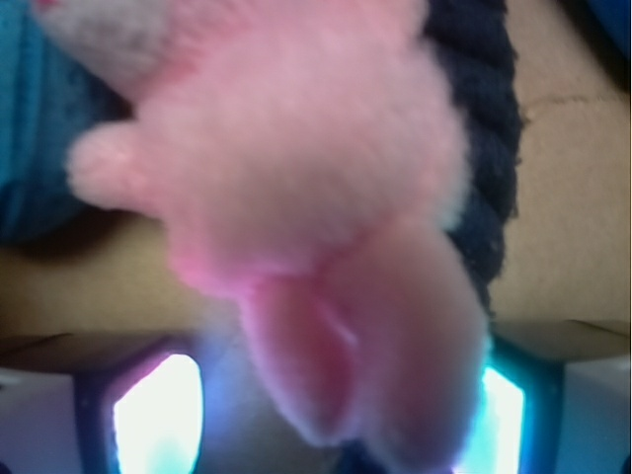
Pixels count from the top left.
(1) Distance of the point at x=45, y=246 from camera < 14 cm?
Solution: Yes.
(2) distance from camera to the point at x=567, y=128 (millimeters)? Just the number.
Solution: 74
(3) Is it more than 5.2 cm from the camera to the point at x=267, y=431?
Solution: Yes.
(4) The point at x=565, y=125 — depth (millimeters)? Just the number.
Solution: 74
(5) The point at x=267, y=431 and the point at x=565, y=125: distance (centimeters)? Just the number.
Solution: 10.5
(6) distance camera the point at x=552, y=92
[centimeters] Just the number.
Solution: 7.4
